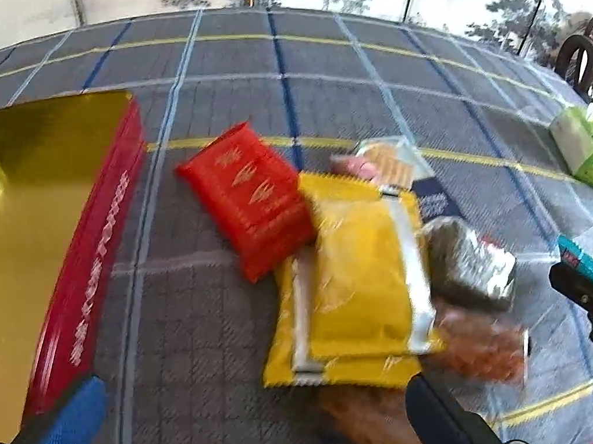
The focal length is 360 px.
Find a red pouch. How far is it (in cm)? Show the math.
Pixel: (244, 184)
Edge pixels: (216, 222), (295, 170)
Span in pixels = √((295 − 216)² + (222 − 170)²) = 95 px
Actual span ≈ 5.5 cm
Depth = focal length × actual span ÷ span in pixels = 360 × 5.5 ÷ 95 = 20.8 cm
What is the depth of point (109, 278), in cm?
19.7
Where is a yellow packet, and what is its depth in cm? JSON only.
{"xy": [373, 307], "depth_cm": 15.2}
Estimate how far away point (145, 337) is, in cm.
18.1
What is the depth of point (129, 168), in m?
0.220
